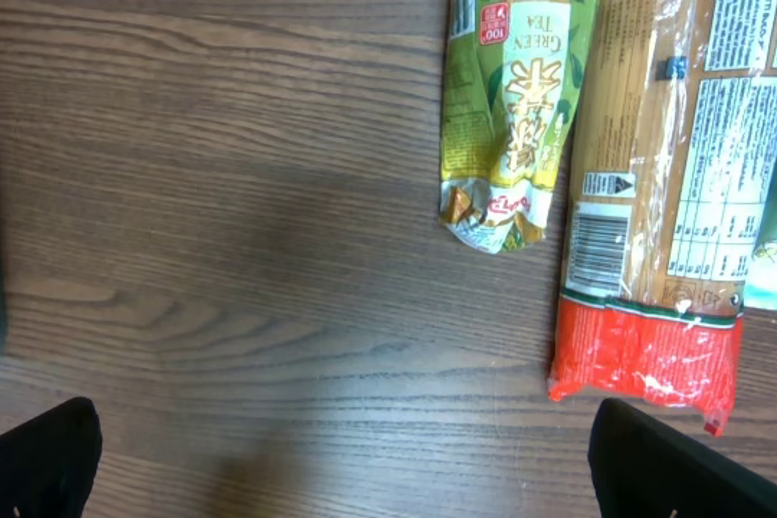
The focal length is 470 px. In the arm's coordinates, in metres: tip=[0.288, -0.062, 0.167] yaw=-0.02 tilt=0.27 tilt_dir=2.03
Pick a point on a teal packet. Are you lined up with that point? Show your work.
Teal packet: pixel (771, 274)
Spot straight below the gripper: (374, 254)
Gap right in the picture: about 0.183 m
Gap up in the picture: about 0.004 m
Picture right, in the arm's axes = (cos(yaw), sin(yaw)) = (cos(-0.02), sin(-0.02)) = (1.000, -0.020)
Picture up, in the arm's axes = (-sin(yaw), cos(yaw)) = (0.020, 1.000)
Move = gap right * picture right + gap up * picture up = 0.183 * (1.000, -0.020) + 0.004 * (0.020, 1.000) = (0.183, 0.000) m
New position = tip + move = (0.288, -0.062) + (0.183, 0.000) = (0.471, -0.062) m
Distance to move = sqrt(0.183^2 + 0.000^2) = 0.183 m
Lined up (within 0.02 m)? 0.183 >= 0.02, so no
